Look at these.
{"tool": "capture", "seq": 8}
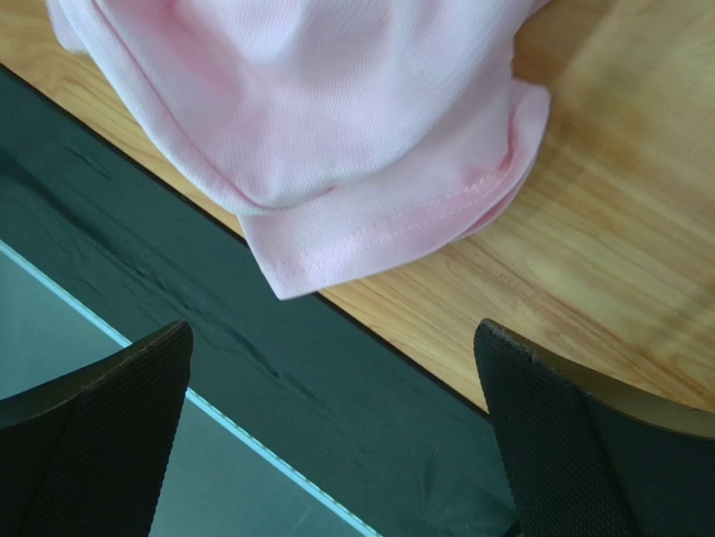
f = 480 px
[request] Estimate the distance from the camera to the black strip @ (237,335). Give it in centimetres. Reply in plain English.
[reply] Relative to the camera, the black strip @ (237,335) sits at a depth of 27.2 cm.
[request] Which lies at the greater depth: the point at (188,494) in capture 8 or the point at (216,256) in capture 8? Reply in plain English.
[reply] Comparing the point at (216,256) in capture 8 and the point at (188,494) in capture 8, the more distant object is the point at (188,494) in capture 8.
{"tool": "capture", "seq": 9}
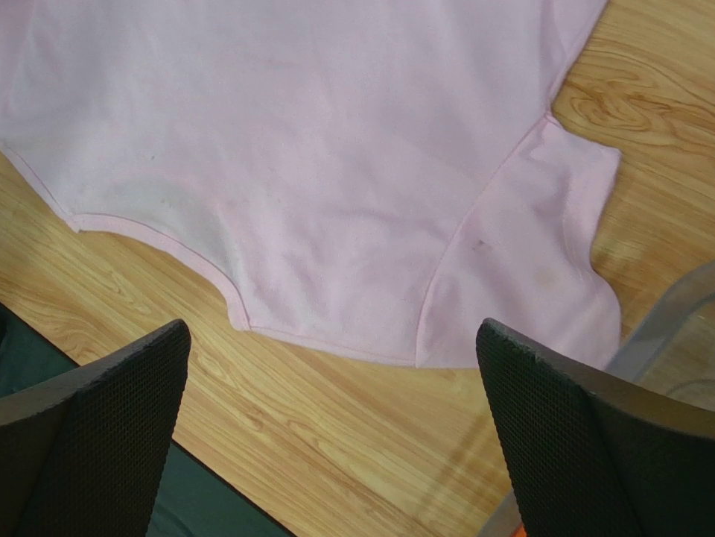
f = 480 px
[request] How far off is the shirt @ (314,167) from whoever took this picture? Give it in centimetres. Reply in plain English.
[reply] Looking through the camera, the shirt @ (314,167) is about 34.0 cm away.
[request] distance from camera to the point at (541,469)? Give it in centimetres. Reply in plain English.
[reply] From the viewpoint of this photo, the point at (541,469) is 10.4 cm away.
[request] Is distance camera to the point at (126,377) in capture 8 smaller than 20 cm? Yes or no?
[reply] Yes.
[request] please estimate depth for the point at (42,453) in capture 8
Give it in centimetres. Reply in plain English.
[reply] The point at (42,453) in capture 8 appears at a camera distance of 7.1 cm.
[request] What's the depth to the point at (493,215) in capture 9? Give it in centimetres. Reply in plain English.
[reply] Seen from the camera, the point at (493,215) in capture 9 lies at a depth of 31.0 cm.
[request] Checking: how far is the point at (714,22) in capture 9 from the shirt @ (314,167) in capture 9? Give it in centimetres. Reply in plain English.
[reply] The point at (714,22) in capture 9 and the shirt @ (314,167) in capture 9 are 24.7 cm apart.
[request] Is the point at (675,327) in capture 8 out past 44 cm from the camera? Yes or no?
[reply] No.
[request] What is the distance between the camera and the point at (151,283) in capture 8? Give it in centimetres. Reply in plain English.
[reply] The estimated depth of the point at (151,283) in capture 8 from the camera is 28.1 cm.
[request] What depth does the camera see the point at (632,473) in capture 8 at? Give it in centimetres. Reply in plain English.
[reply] Looking through the camera, the point at (632,473) in capture 8 is about 7.0 cm away.
